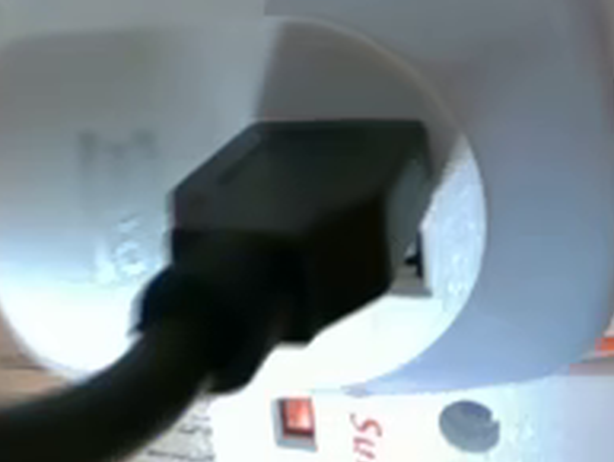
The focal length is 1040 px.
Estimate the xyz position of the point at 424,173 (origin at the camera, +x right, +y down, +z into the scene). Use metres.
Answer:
(0.009, -0.005, 0.088)

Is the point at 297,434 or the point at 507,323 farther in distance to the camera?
the point at 297,434

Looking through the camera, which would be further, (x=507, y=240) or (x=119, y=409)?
(x=507, y=240)

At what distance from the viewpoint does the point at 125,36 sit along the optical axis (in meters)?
0.095

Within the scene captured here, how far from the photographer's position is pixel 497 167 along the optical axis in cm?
9.2

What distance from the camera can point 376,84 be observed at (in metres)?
0.090

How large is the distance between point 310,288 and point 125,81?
38 mm

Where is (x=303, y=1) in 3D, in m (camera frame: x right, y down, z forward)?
(0.000, -0.020, 0.091)

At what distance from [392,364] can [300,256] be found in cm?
3.6

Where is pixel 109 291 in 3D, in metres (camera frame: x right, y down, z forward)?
(-0.021, 0.006, 0.107)

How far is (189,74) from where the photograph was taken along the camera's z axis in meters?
0.094

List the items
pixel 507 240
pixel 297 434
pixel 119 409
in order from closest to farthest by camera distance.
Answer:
pixel 119 409 < pixel 507 240 < pixel 297 434

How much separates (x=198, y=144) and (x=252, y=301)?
37 mm

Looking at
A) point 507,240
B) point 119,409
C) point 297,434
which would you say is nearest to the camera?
point 119,409

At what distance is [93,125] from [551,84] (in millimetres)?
42

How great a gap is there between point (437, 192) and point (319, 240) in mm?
27

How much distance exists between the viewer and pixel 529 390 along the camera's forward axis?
13.4 cm

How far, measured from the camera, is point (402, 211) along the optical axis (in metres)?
0.080

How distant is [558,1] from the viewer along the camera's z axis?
0.307 feet

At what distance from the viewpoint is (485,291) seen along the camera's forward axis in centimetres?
9.6

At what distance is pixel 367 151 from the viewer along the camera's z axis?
8.3 cm
